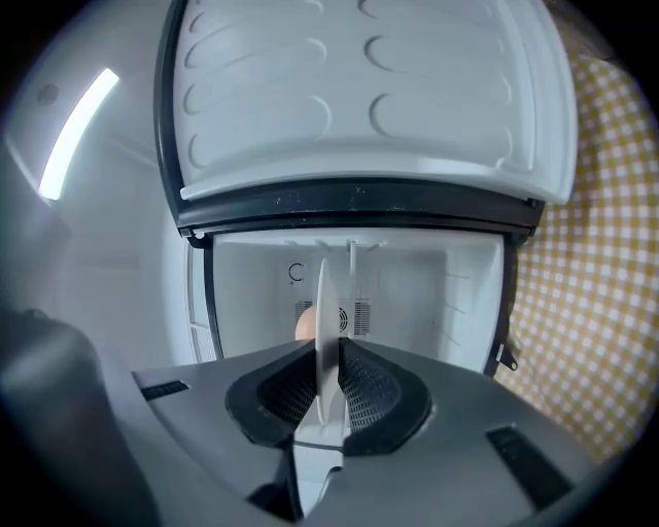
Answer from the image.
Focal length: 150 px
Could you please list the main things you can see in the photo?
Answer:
I can see a gripper holding a thin white object, an open white container with a dark rim and a lid, a rounded pinkish-brown object, a checked cloth and a bright light.
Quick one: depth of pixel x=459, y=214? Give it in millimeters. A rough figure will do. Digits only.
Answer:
111
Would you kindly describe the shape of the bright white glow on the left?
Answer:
It is a long, narrow strip that curves slightly.
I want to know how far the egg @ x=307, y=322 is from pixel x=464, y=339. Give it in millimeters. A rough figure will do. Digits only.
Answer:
280
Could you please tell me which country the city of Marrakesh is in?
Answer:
Marrakesh is in Morocco.
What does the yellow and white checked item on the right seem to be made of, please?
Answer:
Woven fabric
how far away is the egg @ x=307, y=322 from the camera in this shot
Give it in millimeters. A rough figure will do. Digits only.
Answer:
135
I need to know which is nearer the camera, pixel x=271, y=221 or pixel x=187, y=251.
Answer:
pixel x=271, y=221
